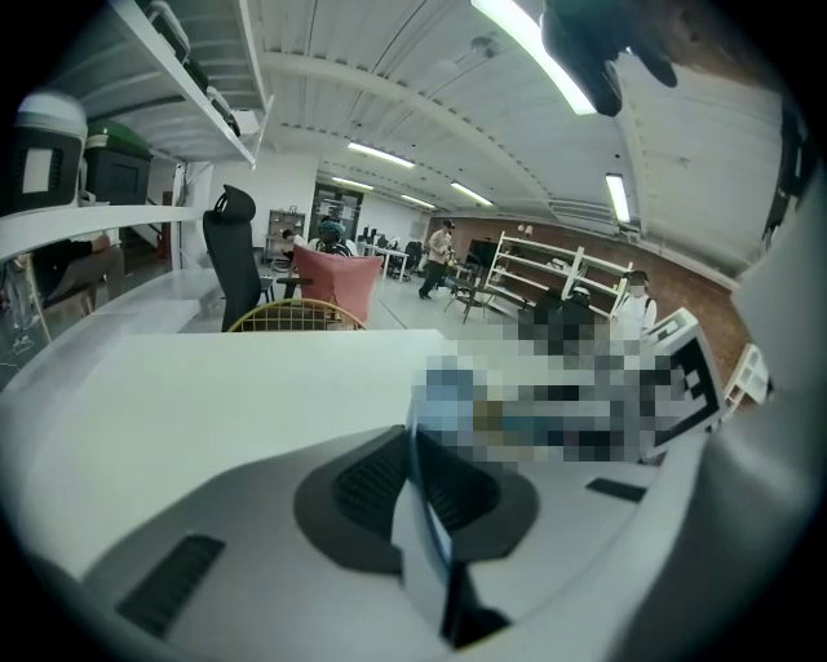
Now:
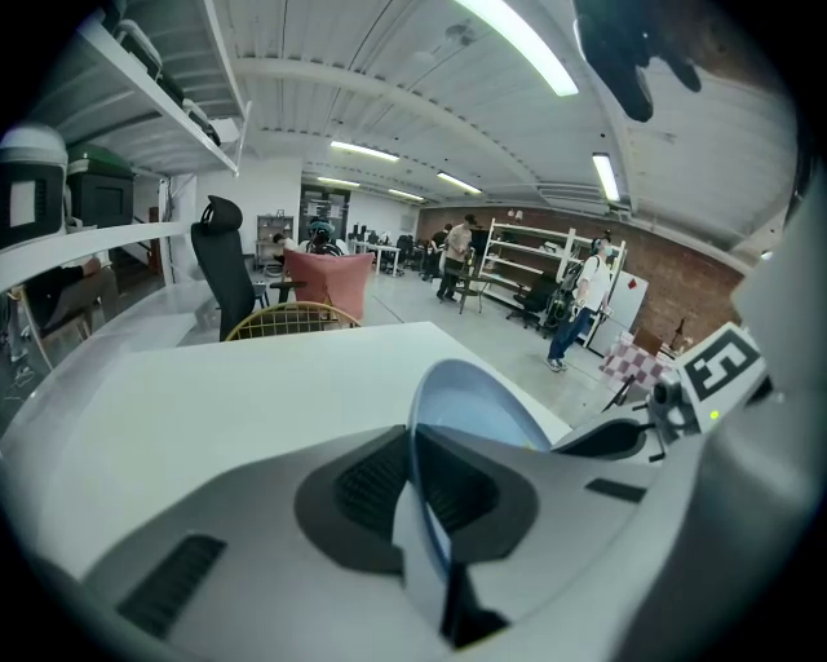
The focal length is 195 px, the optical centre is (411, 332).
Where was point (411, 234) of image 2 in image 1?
[420, 241]
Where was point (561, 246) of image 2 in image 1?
[568, 263]
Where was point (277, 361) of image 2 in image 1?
[280, 357]
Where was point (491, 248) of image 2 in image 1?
[499, 261]
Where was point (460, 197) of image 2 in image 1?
[471, 207]
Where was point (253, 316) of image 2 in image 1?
[258, 309]
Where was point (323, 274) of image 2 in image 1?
[331, 273]
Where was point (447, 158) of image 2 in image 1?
[462, 168]
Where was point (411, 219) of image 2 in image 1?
[421, 226]
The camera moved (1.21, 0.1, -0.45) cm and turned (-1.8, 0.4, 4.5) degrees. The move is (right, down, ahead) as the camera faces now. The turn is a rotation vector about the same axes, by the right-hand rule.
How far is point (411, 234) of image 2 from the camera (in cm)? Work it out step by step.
In image 1: (420, 241)
Lens distortion: small
With the camera's turn undone = (420, 241) rotated by (1.8, -0.4, -4.5) degrees = (411, 233)
Disparity in y = 233 − 234 = -1 px, too small to triangulate
Depth ≈ 568.3 cm
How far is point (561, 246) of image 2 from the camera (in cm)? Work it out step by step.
In image 1: (568, 263)
Lens distortion: too large to triangulate
Depth ≈ 332.5 cm
